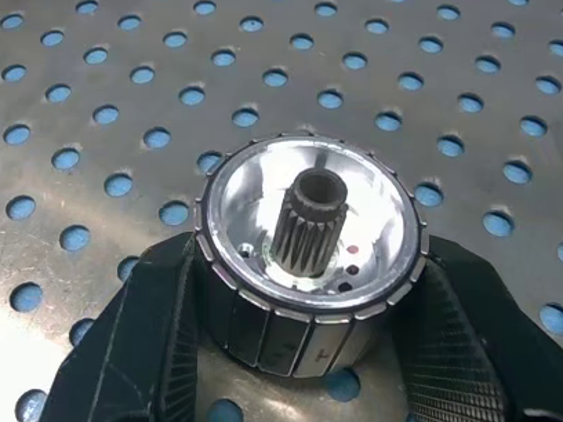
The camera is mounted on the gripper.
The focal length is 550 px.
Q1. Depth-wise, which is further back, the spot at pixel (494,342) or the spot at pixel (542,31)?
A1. spot at pixel (542,31)

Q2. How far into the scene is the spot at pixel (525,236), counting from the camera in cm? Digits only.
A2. 12.6

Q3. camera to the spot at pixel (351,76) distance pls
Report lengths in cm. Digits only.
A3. 15.0

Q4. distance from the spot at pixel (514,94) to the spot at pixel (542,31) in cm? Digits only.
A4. 3.0

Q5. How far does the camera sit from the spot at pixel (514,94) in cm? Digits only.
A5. 14.9

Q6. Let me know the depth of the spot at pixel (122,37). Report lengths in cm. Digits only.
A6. 15.3

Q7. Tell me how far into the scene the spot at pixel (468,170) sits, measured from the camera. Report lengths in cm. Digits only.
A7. 13.5

